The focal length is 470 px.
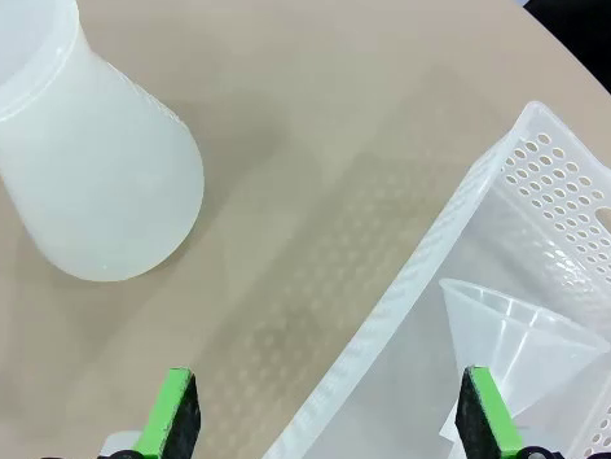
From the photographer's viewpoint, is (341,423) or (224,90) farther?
(224,90)

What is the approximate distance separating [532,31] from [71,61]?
1.137 feet

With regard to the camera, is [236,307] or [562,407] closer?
[236,307]

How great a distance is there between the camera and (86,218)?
0.174 metres

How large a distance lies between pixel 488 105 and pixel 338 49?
112 mm

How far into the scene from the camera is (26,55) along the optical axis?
0.096 metres

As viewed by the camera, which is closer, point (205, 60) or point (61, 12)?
point (61, 12)

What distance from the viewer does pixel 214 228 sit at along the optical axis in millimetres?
261

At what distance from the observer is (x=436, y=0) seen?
1.025ft

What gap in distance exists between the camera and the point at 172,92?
0.271 m

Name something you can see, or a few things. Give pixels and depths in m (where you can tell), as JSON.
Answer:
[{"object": "clear funnel", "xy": [515, 342]}, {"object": "flask", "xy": [70, 148], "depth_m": 0.131}]

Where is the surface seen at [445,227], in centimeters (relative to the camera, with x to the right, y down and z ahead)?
(7.0, -0.1, 22.7)

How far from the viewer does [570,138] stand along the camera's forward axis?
0.733 feet

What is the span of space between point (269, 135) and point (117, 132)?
0.133 meters

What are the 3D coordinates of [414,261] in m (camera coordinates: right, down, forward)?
(0.059, 0.017, 0.247)

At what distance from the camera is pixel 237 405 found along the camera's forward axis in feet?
0.810

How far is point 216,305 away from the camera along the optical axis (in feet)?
0.836

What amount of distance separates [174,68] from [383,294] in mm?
189
